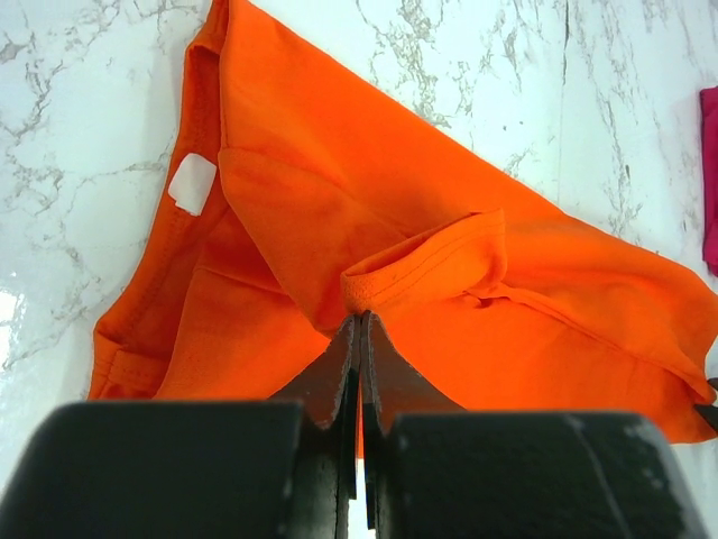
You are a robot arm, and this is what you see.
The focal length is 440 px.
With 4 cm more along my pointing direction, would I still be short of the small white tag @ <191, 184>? yes
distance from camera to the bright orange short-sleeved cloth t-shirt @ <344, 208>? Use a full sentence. Along the camera's viewing axis, the bright orange short-sleeved cloth t-shirt @ <344, 208> is 22.3 cm out.
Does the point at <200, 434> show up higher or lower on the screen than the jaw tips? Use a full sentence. In the image, the point at <200, 434> appears lower than the jaw tips.
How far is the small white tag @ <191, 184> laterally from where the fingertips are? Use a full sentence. Taken left-right from the claw, the small white tag @ <191, 184> is located 8.1 cm to the left.
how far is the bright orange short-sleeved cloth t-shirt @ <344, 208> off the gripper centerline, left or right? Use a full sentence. To line the gripper up with the bright orange short-sleeved cloth t-shirt @ <344, 208>, it needs to move 0.8 cm to the left.
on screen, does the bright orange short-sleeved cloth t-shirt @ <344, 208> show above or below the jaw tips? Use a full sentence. In the frame, the bright orange short-sleeved cloth t-shirt @ <344, 208> is above the jaw tips.
